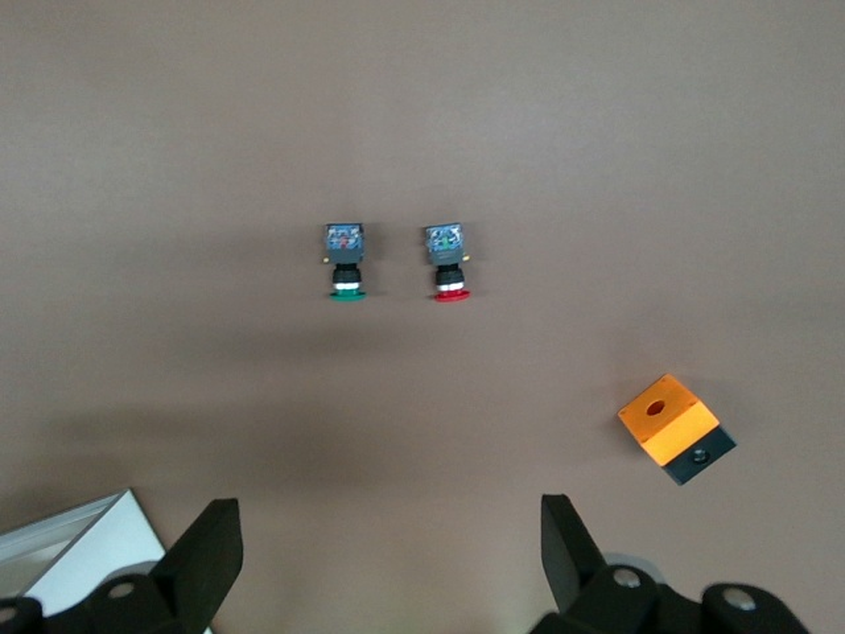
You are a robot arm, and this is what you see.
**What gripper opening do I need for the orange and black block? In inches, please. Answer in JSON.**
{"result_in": 2.9}

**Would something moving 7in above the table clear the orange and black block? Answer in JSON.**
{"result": true}

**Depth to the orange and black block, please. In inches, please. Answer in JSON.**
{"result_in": 20.0}

